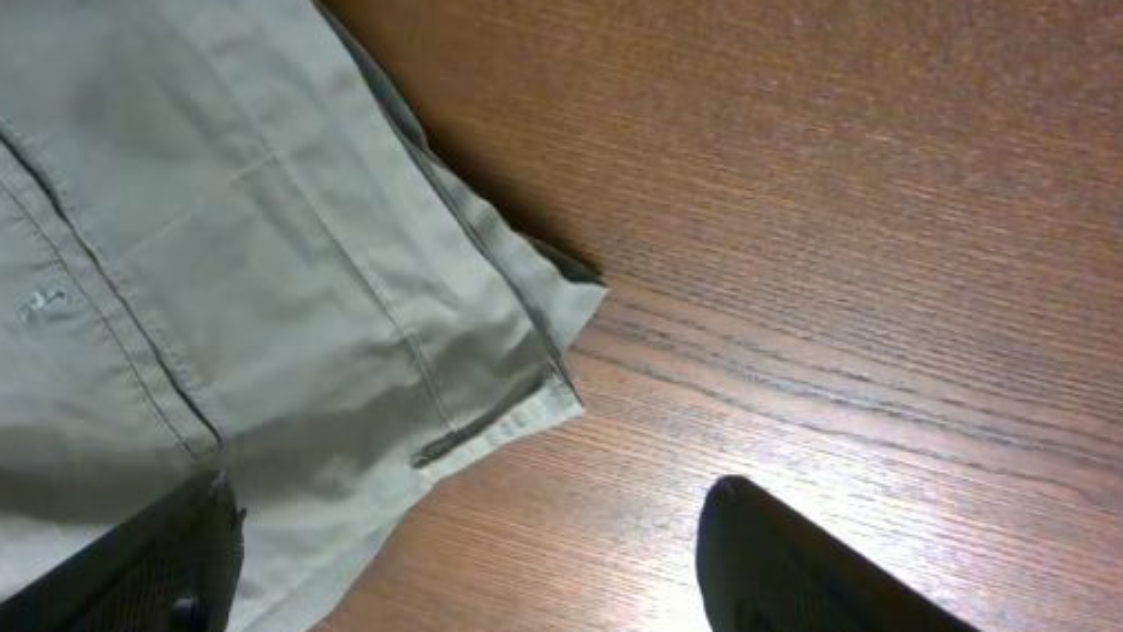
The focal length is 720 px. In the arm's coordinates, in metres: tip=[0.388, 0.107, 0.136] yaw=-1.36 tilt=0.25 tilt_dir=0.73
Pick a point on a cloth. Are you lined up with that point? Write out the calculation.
Cloth: pixel (191, 280)
Spot straight below the gripper: (527, 265)
Gap right in the picture ≈ -0.115 m
Gap up in the picture ≈ -0.009 m
Picture right, in the arm's axes = (cos(yaw), sin(yaw)) = (cos(-1.36), sin(-1.36)) = (0.209, -0.978)
Picture up, in the arm's axes = (-sin(yaw), cos(yaw)) = (0.978, 0.209)
Move = gap right × picture right + gap up × picture up = -0.115 × (0.209, -0.978) + (-0.009) × (0.978, 0.209) = (-0.033, 0.111) m
New position = tip + move = (0.388, 0.107) + (-0.033, 0.111) = (0.355, 0.218) m
Length of the move = √((-0.033)² + 0.111²) = 0.116 m
Lined up (within 0.02 m)? 0.116 ≥ 0.02, so no
